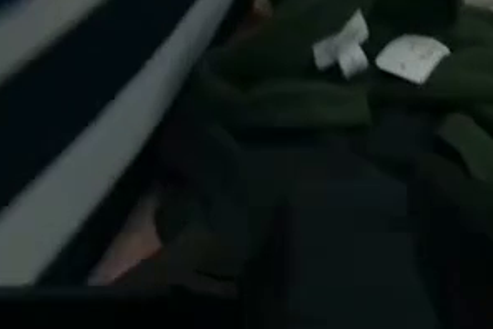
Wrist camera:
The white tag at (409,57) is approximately 3.5 cm in width.
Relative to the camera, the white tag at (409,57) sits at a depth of 35.8 cm.
